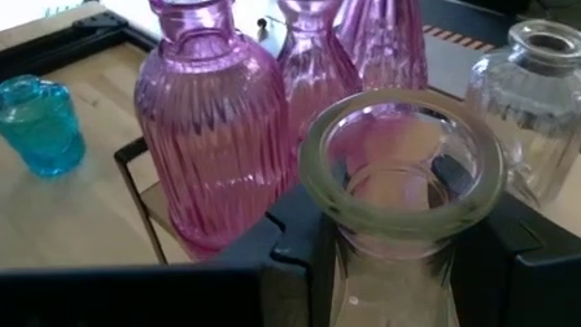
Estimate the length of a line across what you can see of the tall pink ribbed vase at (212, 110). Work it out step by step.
Actual size ≈ 5.7 cm
Opposite edges: (143, 133), (283, 87)
Size in the image = √((283 − 143)² + (133 − 87)²) = 147 px
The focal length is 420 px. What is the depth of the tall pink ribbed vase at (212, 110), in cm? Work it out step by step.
Distance from the camera = focal length × actual size ÷ size in the image = 420 × 5.7 ÷ 147 = 16.3 cm
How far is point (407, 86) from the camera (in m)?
0.263
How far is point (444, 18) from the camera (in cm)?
260.9
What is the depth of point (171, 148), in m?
0.159
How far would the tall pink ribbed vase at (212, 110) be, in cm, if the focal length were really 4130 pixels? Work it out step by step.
Distance from the camera = focal length × actual size ÷ size in the image = 4130 × 5.7 ÷ 147 = 160.1 cm
